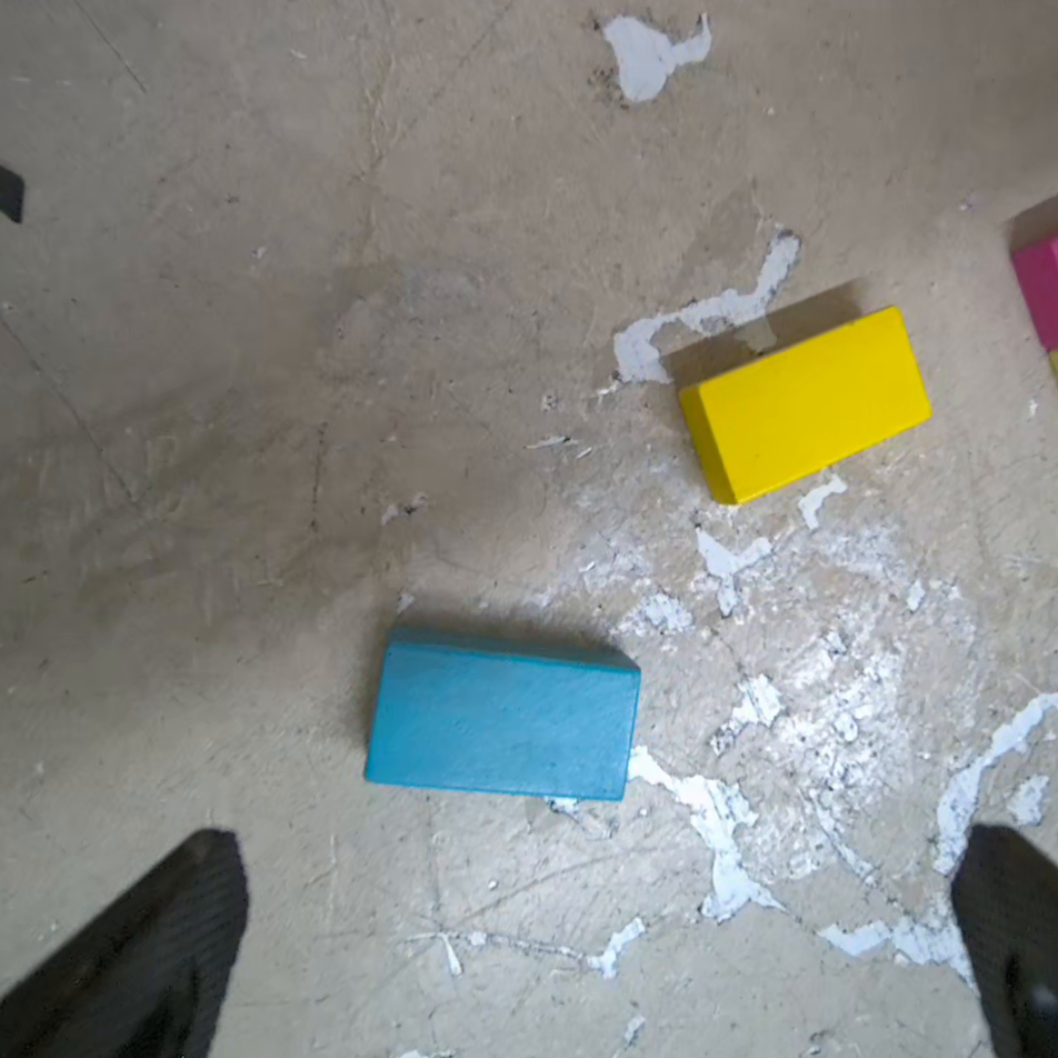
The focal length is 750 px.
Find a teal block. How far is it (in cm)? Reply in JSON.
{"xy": [499, 715], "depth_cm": 16.8}
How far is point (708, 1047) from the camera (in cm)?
19.4
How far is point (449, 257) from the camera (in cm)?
18.2
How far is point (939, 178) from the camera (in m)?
0.217
